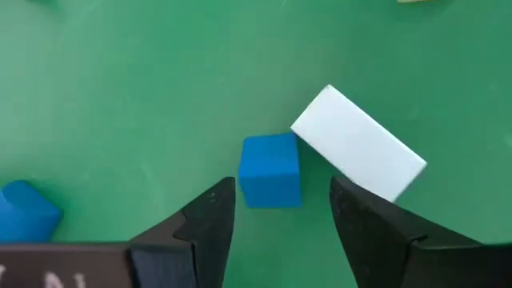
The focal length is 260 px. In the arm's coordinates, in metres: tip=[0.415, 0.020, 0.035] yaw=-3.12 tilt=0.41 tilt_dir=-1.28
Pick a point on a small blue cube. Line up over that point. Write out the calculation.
Small blue cube: at (271, 170)
Where the gripper would land: (282, 188)
Offset right in the image ≈ -0.005 m
Offset up in the image ≈ 0.009 m
Image right, in the arm's axes = (cos(yaw), sin(yaw)) = (cos(-3.12), sin(-3.12)) = (-1.000, -0.022)
Image up, in the arm's axes = (-sin(yaw), cos(yaw)) = (0.022, -1.000)
Move = offset right × image right + offset up × image up = -0.005 × (-1.000, -0.022) + 0.009 × (0.022, -1.000) = (0.005, -0.009) m
Goal = tip + move = (0.415, 0.020) + (0.005, -0.009) = (0.420, 0.011) m
Length of the move = √(0.005² + (-0.009)²) = 0.010 m
Lined up to begin with (within 0.02 m)? 0.010 < 0.02, so yes
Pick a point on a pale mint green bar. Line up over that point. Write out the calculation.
Pale mint green bar: at (358, 154)
Where the gripper would land: (282, 188)
Offset right in the image ≈ 0.037 m
Offset up in the image ≈ 0.016 m
Image right, in the arm's axes = (cos(yaw), sin(yaw)) = (cos(-3.12), sin(-3.12)) = (-1.000, -0.022)
Image up, in the arm's axes = (-sin(yaw), cos(yaw)) = (0.022, -1.000)
Move = offset right × image right + offset up × image up = 0.037 × (-1.000, -0.022) + 0.016 × (0.022, -1.000) = (-0.037, -0.017) m
Goal = tip + move = (0.415, 0.020) + (-0.037, -0.017) = (0.378, 0.003) m
Length of the move = √((-0.037)² + (-0.017)²) = 0.041 m
Lined up to begin with (within 0.02 m)? 0.041 ≥ 0.02, so no
